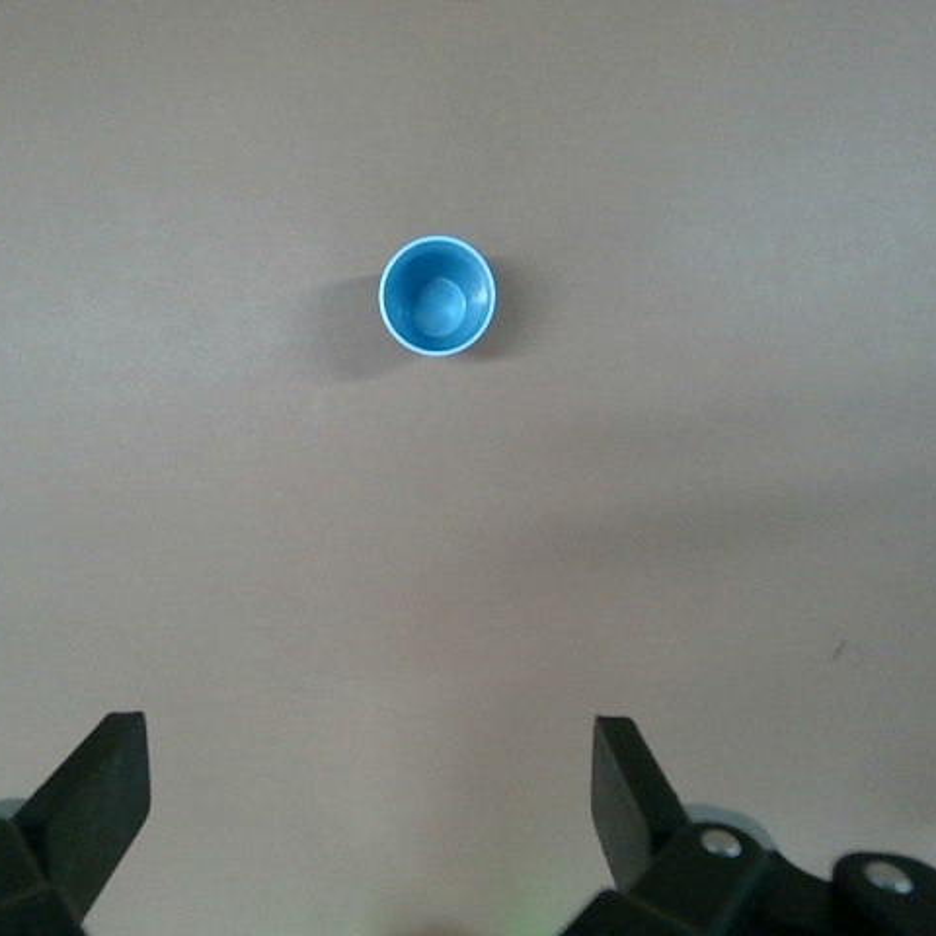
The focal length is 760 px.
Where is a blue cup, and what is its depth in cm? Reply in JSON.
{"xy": [439, 297], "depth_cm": 58.6}
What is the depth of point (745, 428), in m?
0.61
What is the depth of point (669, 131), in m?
0.58
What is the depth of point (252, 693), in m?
0.65
